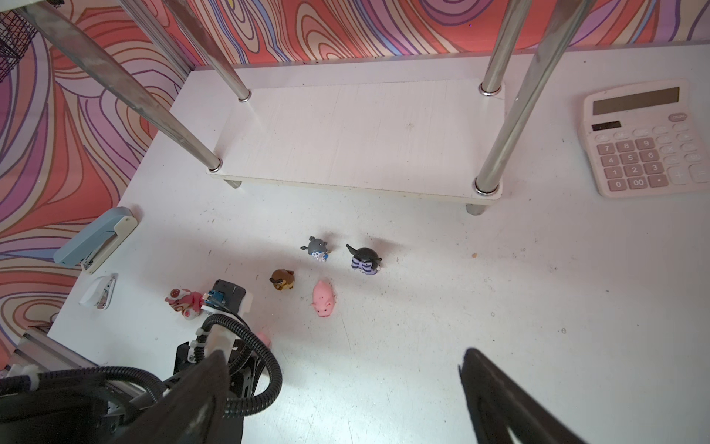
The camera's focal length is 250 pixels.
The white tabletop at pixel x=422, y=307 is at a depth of 36.2 centimetres.
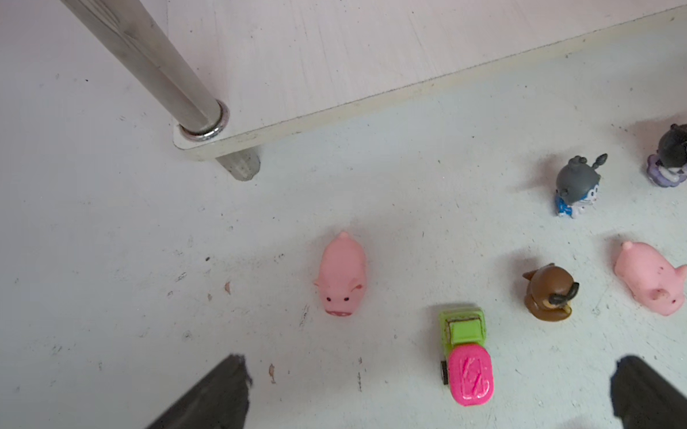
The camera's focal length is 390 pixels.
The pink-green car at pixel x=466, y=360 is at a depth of 22.2 centimetres.
